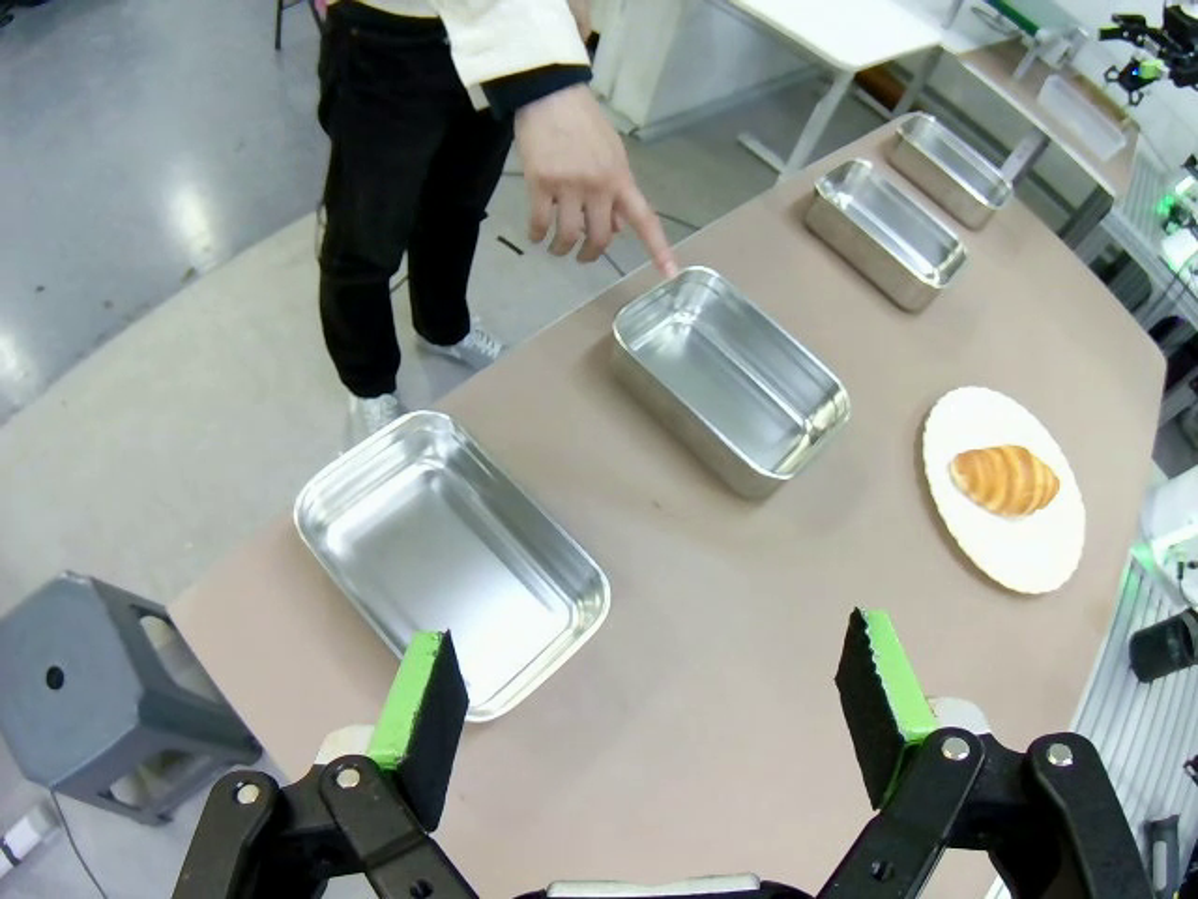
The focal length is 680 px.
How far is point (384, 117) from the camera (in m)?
0.777
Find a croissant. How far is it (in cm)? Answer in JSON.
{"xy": [1008, 482], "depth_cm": 56.1}
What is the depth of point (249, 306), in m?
1.551
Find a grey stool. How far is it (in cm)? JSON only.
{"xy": [94, 710], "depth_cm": 69.3}
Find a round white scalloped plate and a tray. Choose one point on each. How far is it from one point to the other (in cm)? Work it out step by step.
Round white scalloped plate: at (1030, 553), depth ≈ 55.9 cm
Tray: at (725, 379), depth ≈ 57.9 cm
Gap in the image plane ≈ 34.5 cm
Depth gap = 57.9 − 55.9 = 2.0 cm
Distance = √(gap in the image plane² + depth gap²) = √(34.5² + 2.0²) = 34.6 cm
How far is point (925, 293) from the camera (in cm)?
65.3
